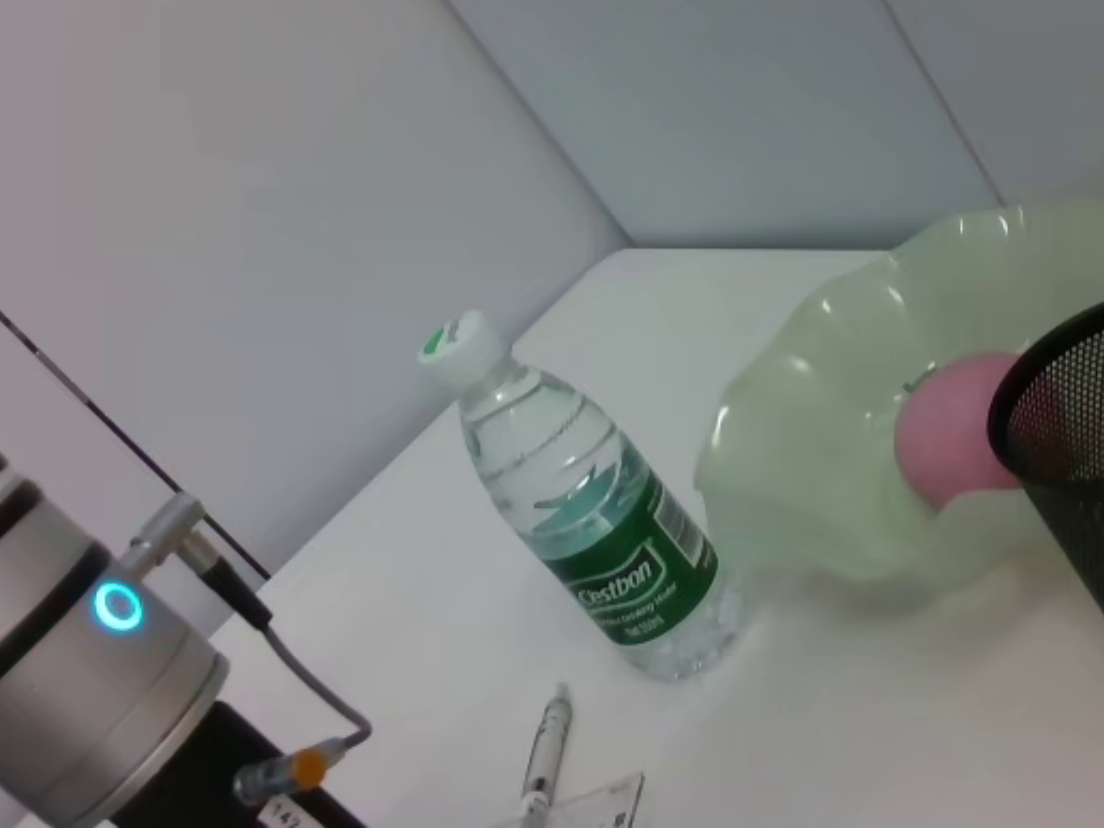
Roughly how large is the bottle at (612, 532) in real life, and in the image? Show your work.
True span ≈ 18.0 cm
Edges: (437, 331), (719, 655)
Apparent span = √((719 − 437)² + (655 − 331)²) = 430 px
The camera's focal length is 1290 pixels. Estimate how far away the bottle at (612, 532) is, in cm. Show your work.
Distance = focal length × true span ÷ apparent span = 1290 × 18.0 ÷ 430 = 54.0 cm
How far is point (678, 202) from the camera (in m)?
0.92
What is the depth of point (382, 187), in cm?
94.3
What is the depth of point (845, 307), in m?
0.61
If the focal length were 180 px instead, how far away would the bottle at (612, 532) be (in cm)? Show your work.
Distance = focal length × true span ÷ apparent span = 180 × 18.0 ÷ 430 = 7.5 cm
